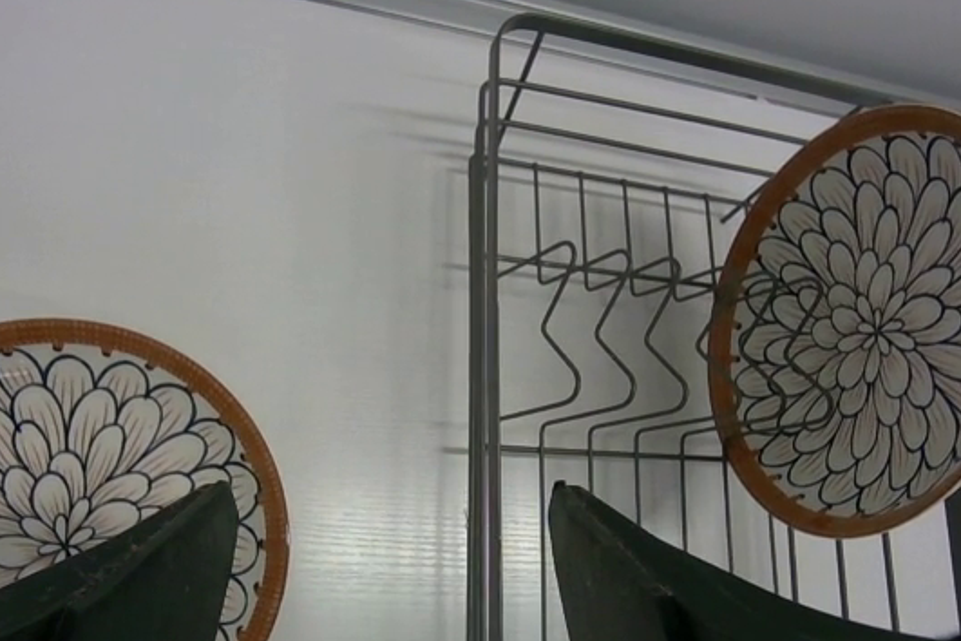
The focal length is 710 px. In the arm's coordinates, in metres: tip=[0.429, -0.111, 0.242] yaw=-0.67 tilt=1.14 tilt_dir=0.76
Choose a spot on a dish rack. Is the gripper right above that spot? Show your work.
Dish rack: at (614, 194)
Spot straight below the gripper: (283, 550)
Gap right in the image: about 0.205 m
Gap up in the image: about 0.229 m
Image right, in the arm's axes = (cos(yaw), sin(yaw)) = (cos(-0.67), sin(-0.67)) = (0.784, -0.621)
Image up, in the arm's axes = (-sin(yaw), cos(yaw)) = (0.621, 0.784)
Move = gap right * image right + gap up * image up = 0.205 * (0.784, -0.621) + 0.229 * (0.621, 0.784) = (0.303, 0.052) m
Goal = tip + move = (0.429, -0.111) + (0.303, 0.052) = (0.732, -0.059) m
Distance to move = sqrt(0.303^2 + 0.052^2) = 0.307 m
Lined up (within 0.02 m)? 0.307 >= 0.02, so no
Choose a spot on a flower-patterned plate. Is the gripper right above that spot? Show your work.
Flower-patterned plate: at (851, 339)
Spot straight below the gripper: (283, 550)
Gap right in the image: about 0.276 m
Gap up in the image: about 0.104 m
Image right, in the arm's axes = (cos(yaw), sin(yaw)) = (cos(-0.67), sin(-0.67)) = (0.784, -0.621)
Image up, in the arm's axes = (-sin(yaw), cos(yaw)) = (0.621, 0.784)
Move = gap right * image right + gap up * image up = 0.276 * (0.784, -0.621) + 0.104 * (0.621, 0.784) = (0.281, -0.090) m
Goal = tip + move = (0.429, -0.111) + (0.281, -0.090) = (0.710, -0.201) m
Distance to move = sqrt(0.281^2 + (-0.090)^2) = 0.295 m
Lined up (within 0.02 m)? 0.295 >= 0.02, so no
